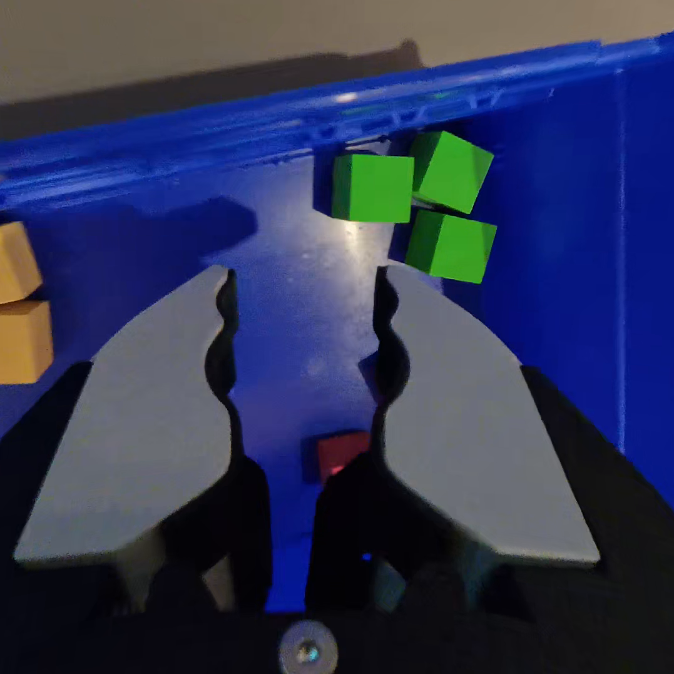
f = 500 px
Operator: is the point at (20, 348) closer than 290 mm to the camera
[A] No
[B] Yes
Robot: [B] Yes
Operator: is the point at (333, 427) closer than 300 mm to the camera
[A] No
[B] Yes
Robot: [B] Yes
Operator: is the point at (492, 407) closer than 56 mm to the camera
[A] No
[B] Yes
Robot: [A] No
